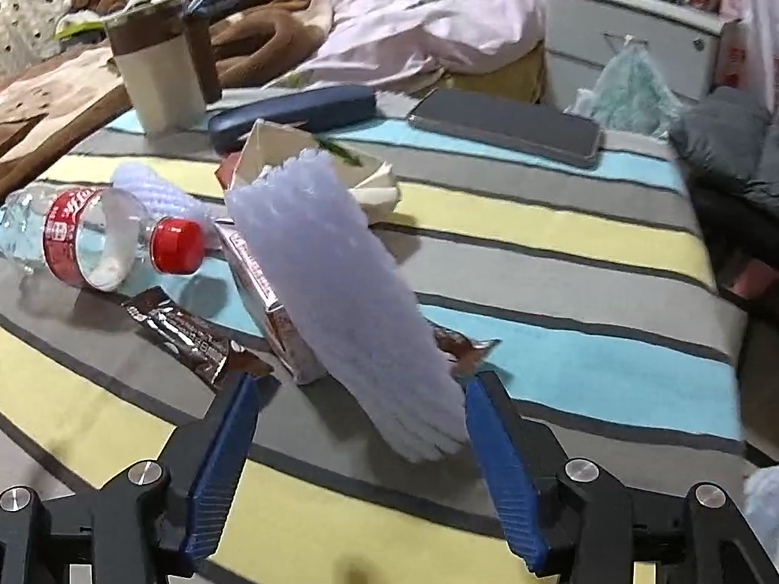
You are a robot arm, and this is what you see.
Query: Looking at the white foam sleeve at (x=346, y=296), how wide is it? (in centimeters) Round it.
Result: about 4 centimetres
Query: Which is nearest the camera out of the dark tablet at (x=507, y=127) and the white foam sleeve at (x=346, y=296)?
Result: the white foam sleeve
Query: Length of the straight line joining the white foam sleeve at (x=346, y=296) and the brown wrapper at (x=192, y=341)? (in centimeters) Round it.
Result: about 10 centimetres
